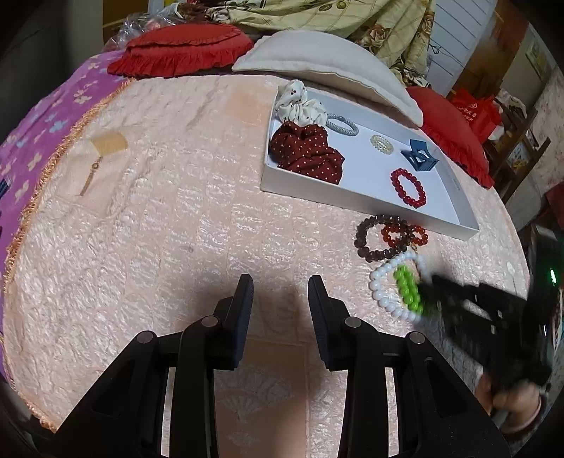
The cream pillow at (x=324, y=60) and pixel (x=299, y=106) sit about 191 mm from each other.
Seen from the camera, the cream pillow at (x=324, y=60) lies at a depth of 324 mm.
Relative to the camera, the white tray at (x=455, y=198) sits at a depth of 288 mm.
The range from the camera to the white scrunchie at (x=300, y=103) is 275 mm.
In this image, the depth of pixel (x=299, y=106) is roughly 258 mm.
